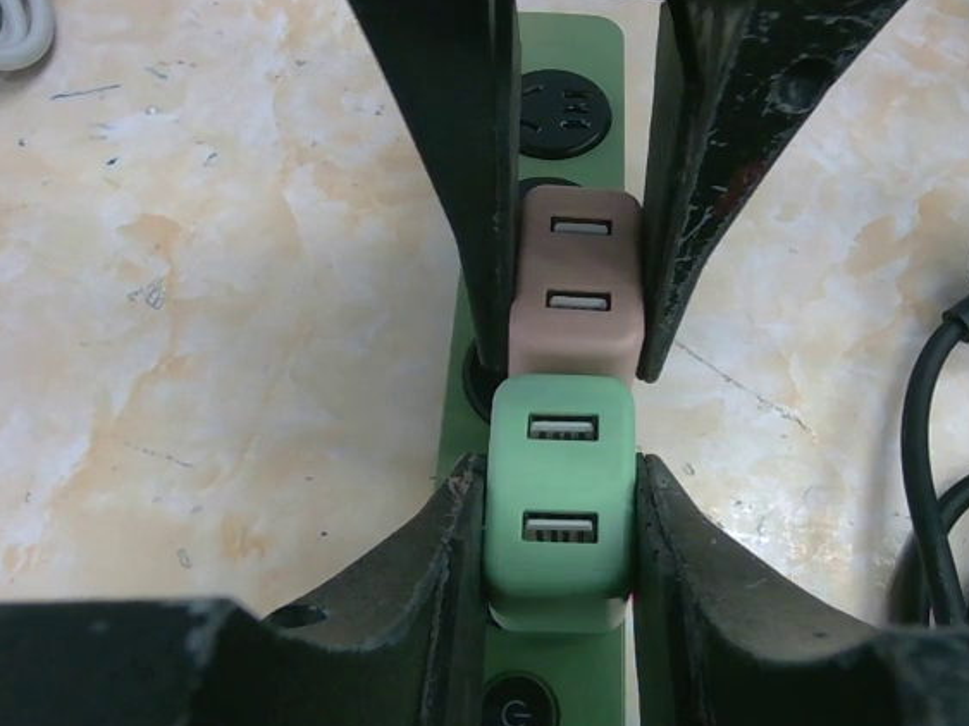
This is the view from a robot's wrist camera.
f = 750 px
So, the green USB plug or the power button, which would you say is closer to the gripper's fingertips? green USB plug
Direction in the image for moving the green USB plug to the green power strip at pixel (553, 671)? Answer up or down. down
